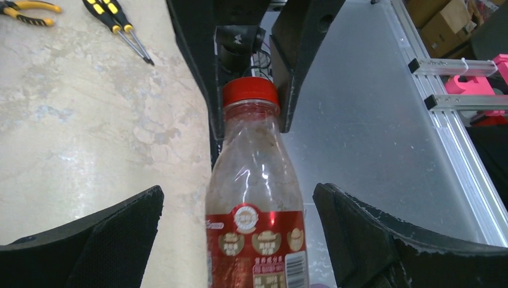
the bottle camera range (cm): 12
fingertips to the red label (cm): 4
